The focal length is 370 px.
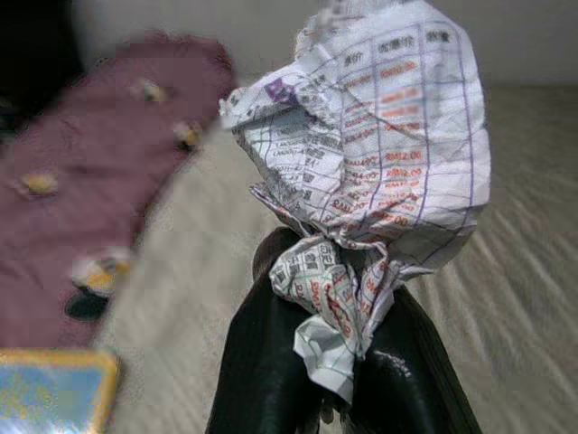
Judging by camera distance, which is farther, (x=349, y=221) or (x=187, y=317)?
(x=187, y=317)

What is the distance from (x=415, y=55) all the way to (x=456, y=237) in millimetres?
33

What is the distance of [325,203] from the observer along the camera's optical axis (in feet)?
0.233

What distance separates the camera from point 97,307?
0.510 metres

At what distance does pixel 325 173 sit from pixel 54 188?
0.802 meters

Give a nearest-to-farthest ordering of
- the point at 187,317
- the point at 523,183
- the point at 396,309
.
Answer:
the point at 396,309 < the point at 187,317 < the point at 523,183

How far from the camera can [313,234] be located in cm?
7.1

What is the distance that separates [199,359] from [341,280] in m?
0.448

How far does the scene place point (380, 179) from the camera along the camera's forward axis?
0.069 m

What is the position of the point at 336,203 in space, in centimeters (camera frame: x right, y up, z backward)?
(0.9, 0.2, -7.0)

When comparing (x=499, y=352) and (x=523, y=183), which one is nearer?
(x=499, y=352)

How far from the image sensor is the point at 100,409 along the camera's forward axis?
39.8 centimetres

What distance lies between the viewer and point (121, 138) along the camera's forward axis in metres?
0.893

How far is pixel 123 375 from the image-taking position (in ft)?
1.455

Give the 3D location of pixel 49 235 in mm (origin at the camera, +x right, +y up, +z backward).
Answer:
(-389, -35, -602)

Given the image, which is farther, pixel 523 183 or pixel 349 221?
pixel 523 183

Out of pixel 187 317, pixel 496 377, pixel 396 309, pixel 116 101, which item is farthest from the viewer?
pixel 116 101

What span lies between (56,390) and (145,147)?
0.573m

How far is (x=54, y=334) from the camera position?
0.466 meters

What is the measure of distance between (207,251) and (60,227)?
0.247 m

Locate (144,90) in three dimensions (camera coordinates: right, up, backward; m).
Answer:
(-0.433, 0.369, -1.109)

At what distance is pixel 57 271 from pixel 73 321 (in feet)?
0.344

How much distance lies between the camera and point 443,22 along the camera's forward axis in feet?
0.218
